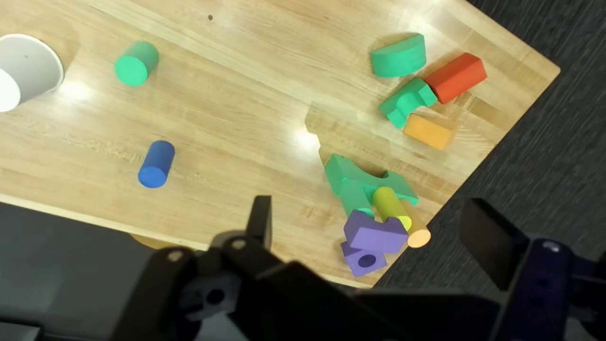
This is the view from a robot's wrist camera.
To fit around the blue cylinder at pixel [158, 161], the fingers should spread 37 millimetres.
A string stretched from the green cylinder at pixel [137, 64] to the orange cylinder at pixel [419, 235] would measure 451 millimetres.
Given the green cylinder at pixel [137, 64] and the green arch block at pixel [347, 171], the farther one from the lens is the green arch block.
